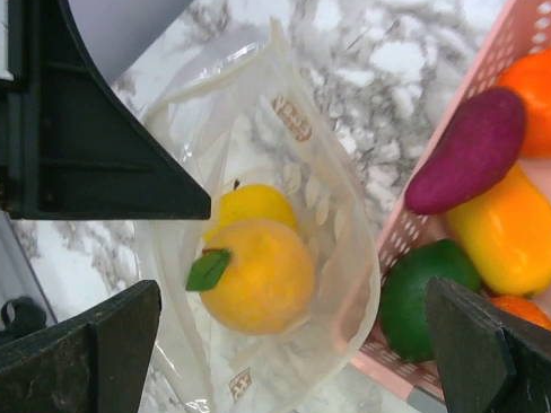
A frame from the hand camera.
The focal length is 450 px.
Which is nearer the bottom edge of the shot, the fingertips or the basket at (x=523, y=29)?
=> the fingertips
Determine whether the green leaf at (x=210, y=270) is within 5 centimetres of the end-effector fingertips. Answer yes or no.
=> no
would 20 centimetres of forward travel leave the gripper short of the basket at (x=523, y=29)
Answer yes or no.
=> yes
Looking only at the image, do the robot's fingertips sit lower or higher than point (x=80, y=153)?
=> lower
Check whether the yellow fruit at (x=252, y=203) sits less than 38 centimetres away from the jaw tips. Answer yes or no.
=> yes
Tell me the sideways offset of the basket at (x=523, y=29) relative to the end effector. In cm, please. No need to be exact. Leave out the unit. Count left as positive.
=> -17
